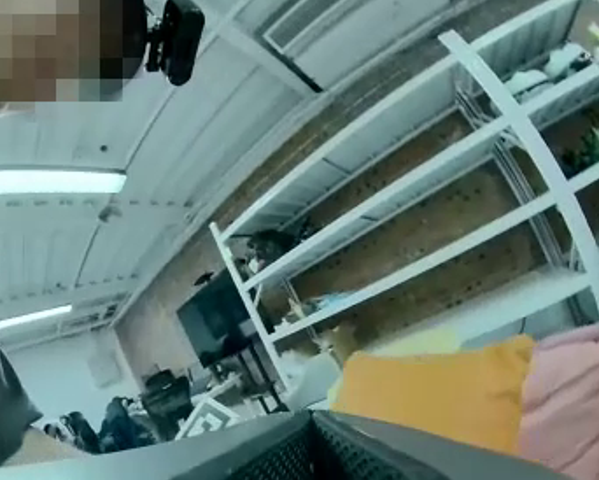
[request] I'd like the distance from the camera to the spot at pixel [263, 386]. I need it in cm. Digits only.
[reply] 230
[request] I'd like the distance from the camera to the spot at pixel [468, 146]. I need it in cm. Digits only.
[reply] 116
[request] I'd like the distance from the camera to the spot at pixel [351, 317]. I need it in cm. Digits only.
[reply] 217
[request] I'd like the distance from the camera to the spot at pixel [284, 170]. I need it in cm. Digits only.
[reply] 254
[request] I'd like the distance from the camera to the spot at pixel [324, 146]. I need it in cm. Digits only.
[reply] 156
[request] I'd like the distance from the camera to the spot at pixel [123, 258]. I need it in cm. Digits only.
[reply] 362
